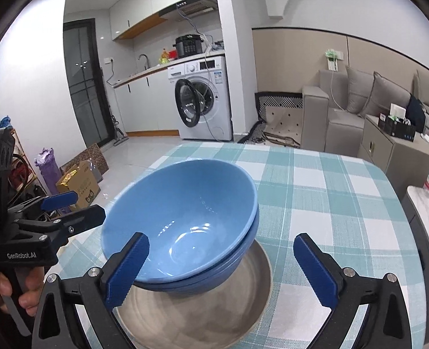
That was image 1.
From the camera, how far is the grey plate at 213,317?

Approx. 0.15 m

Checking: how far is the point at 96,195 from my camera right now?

Approx. 1.25 m

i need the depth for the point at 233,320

Approx. 0.14 m

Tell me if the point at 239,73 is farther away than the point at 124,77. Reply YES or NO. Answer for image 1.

NO

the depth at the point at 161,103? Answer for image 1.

Approx. 1.93 m

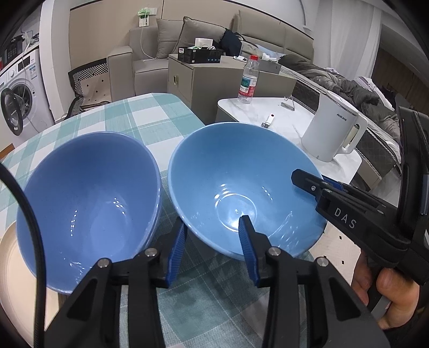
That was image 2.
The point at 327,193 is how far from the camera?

Approx. 0.10 m

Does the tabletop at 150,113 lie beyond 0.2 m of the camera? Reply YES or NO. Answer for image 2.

YES

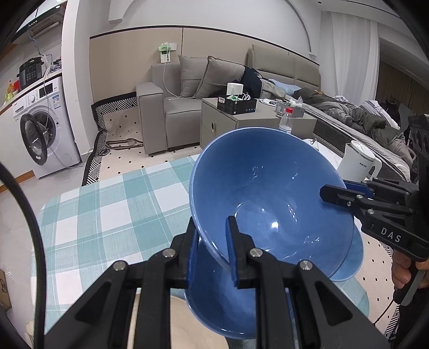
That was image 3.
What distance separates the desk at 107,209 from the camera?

Approx. 0.34 m

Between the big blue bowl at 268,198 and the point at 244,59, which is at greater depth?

The point at 244,59

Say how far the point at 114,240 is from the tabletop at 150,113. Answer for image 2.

Approx. 0.31 m

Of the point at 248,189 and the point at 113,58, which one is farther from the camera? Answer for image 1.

The point at 113,58

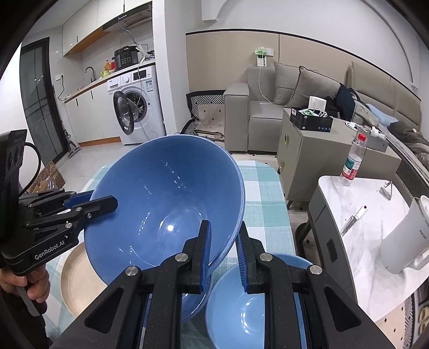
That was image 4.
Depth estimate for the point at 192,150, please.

Approx. 0.18 m

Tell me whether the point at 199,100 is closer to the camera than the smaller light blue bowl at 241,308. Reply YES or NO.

NO

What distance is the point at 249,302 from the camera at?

Approx. 0.21 m

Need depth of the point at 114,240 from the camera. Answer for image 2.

Approx. 0.16 m

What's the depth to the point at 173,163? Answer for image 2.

Approx. 0.15 m

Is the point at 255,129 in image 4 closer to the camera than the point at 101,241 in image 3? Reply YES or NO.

NO

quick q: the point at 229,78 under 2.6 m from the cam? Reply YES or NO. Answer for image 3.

YES

